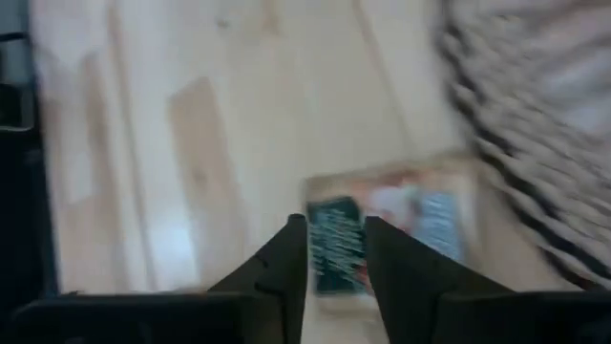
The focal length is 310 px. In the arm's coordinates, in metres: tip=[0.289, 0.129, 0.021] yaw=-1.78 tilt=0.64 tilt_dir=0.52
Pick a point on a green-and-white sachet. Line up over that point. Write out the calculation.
Green-and-white sachet: at (335, 243)
Going straight down, the gripper lands at: (363, 222)
Error right in the picture ~ -0.013 m
Error up in the picture ~ -0.010 m
Picture right, in the arm's axes = (cos(yaw), sin(yaw)) = (cos(-1.78), sin(-1.78)) = (-0.208, -0.978)
Picture up, in the arm's axes = (-sin(yaw), cos(yaw)) = (0.978, -0.208)
Move = error right * picture right + error up * picture up = -0.013 * (-0.208, -0.978) + (-0.010) * (0.978, -0.208) = (-0.007, 0.015) m
Goal = tip + move = (0.289, 0.129) + (-0.007, 0.015) = (0.282, 0.144) m
Length of the move = sqrt((-0.007)**2 + 0.015**2) = 0.017 m
Lined up before moving (within 0.02 m)? 0.017 < 0.02, so yes
